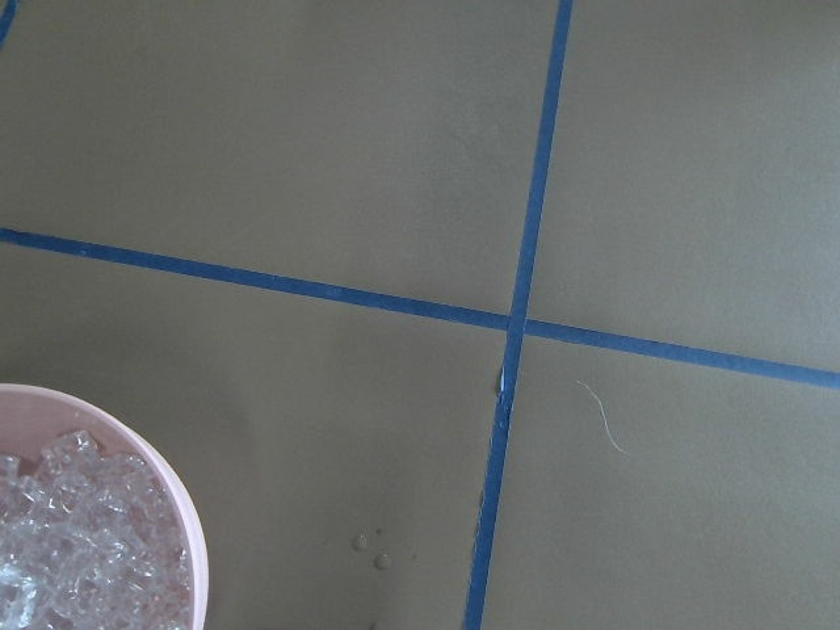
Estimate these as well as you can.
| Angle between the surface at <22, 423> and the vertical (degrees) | 19° |
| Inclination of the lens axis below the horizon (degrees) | 77° |
